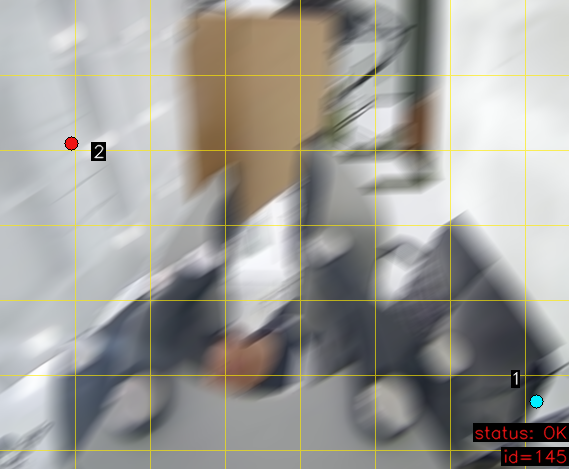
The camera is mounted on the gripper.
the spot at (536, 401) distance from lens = 0.7 m
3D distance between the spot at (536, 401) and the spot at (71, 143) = 4.7 m
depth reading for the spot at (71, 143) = 3.9 m
